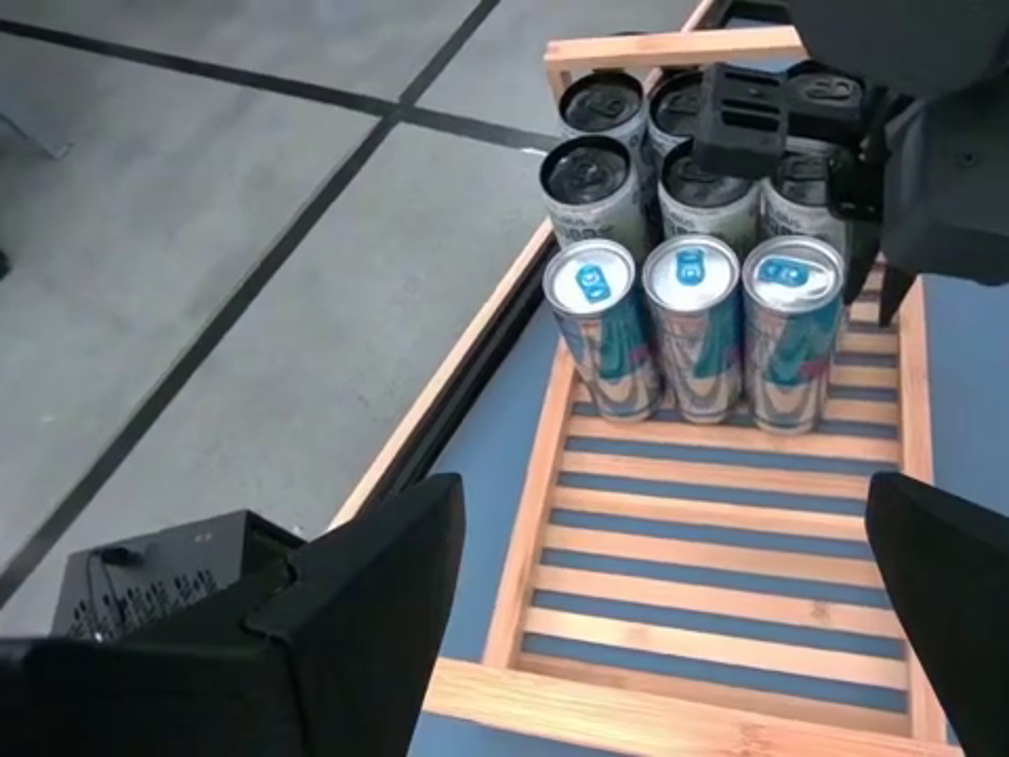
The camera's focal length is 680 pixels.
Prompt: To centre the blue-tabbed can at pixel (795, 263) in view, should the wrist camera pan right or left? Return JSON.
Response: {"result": "right"}

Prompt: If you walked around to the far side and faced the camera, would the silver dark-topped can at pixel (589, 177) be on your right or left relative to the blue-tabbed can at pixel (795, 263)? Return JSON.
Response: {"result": "right"}

